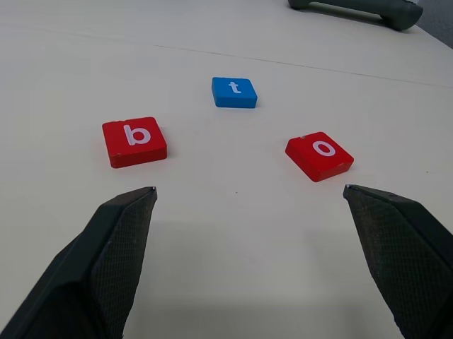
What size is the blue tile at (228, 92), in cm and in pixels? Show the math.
Physical size ≈ 3.5 cm
Edges: (213, 91), (256, 94)
Size in pixels = √((256 - 213)² + (94 - 91)²) = 43 px
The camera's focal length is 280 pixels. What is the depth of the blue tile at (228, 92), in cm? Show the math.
Distance = focal length · physical size / size in pixels = 280 · 3.5 / 43 = 22.8 cm
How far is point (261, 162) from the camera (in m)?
0.180
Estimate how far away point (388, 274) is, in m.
0.076
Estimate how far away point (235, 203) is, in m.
0.150
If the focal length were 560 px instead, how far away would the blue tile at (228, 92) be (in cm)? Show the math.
Distance = focal length · physical size / size in pixels = 560 · 3.5 / 43 = 45.6 cm
